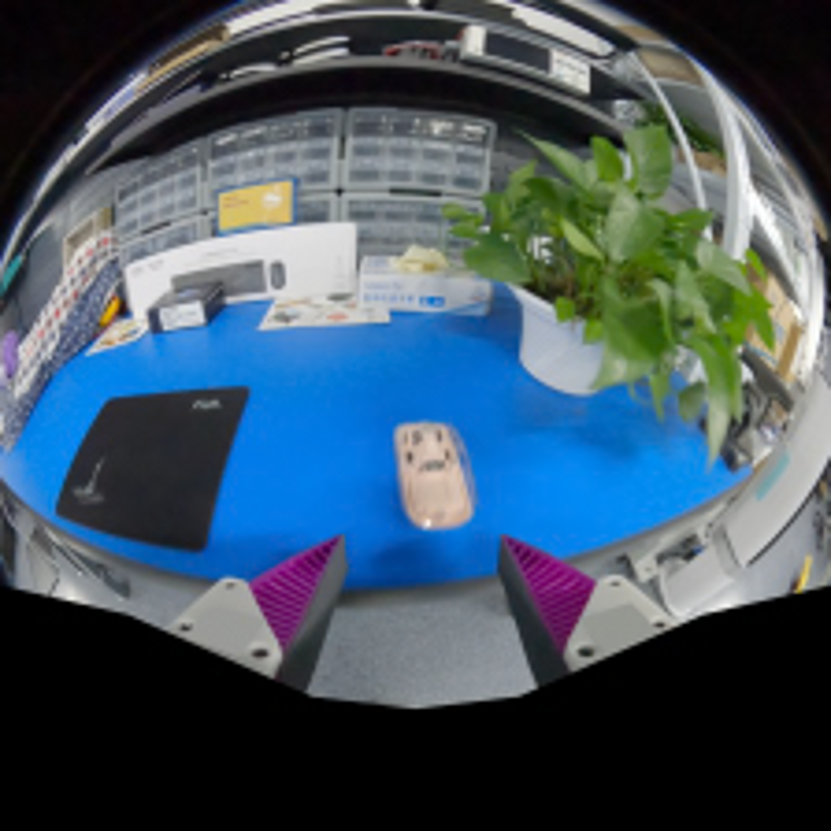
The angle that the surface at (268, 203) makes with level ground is 89°.
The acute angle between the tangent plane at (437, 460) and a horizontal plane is 2°.
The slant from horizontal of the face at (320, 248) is 90°.
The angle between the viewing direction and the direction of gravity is 49°.
